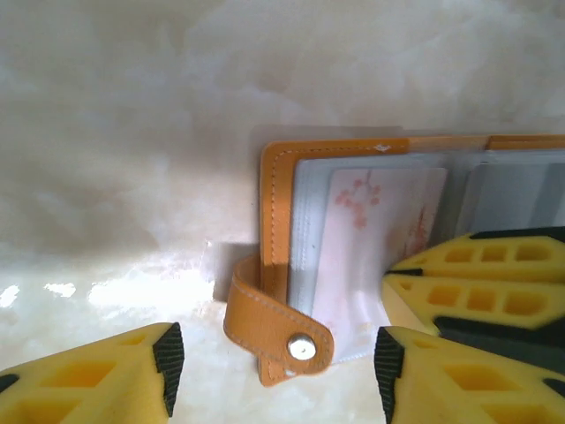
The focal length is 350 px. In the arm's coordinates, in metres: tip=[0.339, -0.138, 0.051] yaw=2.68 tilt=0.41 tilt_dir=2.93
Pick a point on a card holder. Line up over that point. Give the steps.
Card holder: pixel (291, 344)
Where the gripper would land: (250, 294)
Gap right in the picture ≈ 0.012 m
Gap up in the picture ≈ -0.017 m
Picture right, in the arm's axes = (cos(yaw), sin(yaw)) = (cos(2.68), sin(2.68)) = (-0.895, 0.445)
Picture up, in the arm's axes = (-sin(yaw), cos(yaw)) = (-0.445, -0.895)
Move = gap right · picture right + gap up · picture up = 0.012 · (-0.895, 0.445) + (-0.017) · (-0.445, -0.895) = (-0.003, 0.021) m
Goal = tip + move = (0.339, -0.138) + (-0.003, 0.021) = (0.336, -0.117) m
Length of the move = √((-0.003)² + 0.021²) = 0.021 m
Lined up before moving (within 0.02 m)? 0.021 ≥ 0.02, so no
